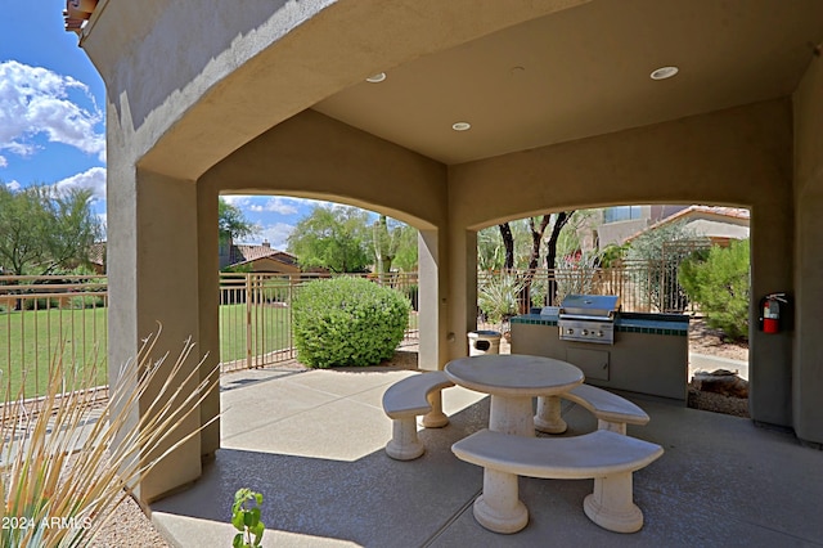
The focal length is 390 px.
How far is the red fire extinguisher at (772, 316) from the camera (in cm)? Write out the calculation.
Edges: (774, 293), (774, 334)
Real size ≈ 39.0 cm
Size in pixels = 334 − 293 = 41 px
Depth = focal length × real size ÷ size in pixels = 390 × 39.0 ÷ 41 = 371.0 cm
